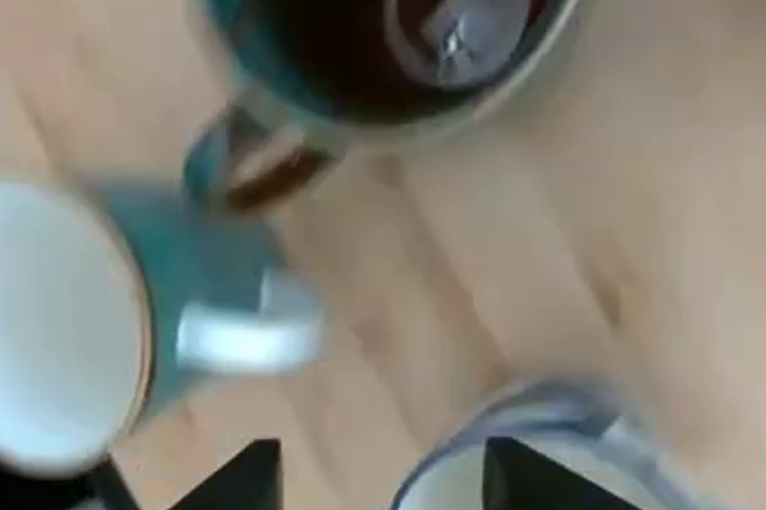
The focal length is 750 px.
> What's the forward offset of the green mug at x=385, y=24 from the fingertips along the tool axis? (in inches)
About 8.0 inches.
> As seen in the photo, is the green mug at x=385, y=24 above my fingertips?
Yes.
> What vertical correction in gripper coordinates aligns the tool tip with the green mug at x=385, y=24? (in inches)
Up: 2.7 inches.
